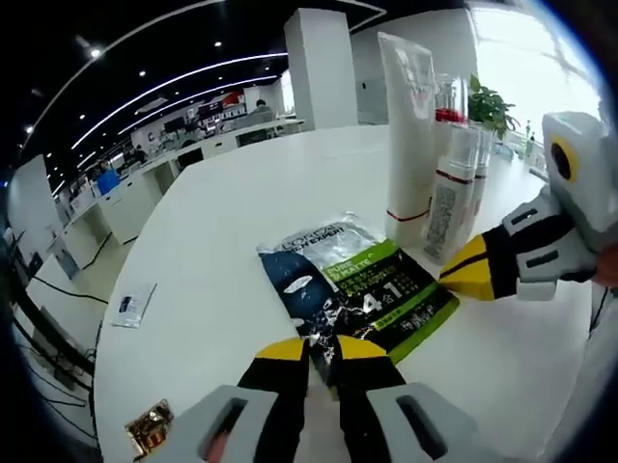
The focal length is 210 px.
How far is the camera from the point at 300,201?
0.925 ft

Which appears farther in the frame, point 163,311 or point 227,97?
point 227,97

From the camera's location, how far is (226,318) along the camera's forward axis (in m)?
0.142

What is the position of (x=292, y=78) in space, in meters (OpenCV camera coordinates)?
(-0.376, -2.384, 2.208)

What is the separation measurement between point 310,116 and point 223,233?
255.8 cm

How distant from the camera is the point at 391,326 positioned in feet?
0.396

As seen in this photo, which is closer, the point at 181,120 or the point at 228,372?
the point at 228,372

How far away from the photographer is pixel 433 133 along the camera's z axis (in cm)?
12.0

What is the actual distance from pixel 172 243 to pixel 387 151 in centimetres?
51.4

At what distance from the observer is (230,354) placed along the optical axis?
0.386 ft

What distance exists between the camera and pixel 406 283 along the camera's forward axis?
0.147m

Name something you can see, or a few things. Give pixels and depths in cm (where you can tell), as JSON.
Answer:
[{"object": "green plant", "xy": [488, 106]}, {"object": "tall white tube", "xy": [410, 135], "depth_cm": 12.4}, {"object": "small card", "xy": [131, 305]}, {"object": "white table", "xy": [222, 231], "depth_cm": 24.1}, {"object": "gold wrapper", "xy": [151, 429]}]

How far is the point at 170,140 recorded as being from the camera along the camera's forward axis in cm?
307.0

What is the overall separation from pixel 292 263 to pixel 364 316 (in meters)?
0.079

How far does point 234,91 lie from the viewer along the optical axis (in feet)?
12.028

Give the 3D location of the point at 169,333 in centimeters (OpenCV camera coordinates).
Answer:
(-12.8, 7.7, 12.8)

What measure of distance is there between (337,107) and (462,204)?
8.900 feet

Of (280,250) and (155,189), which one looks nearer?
(280,250)
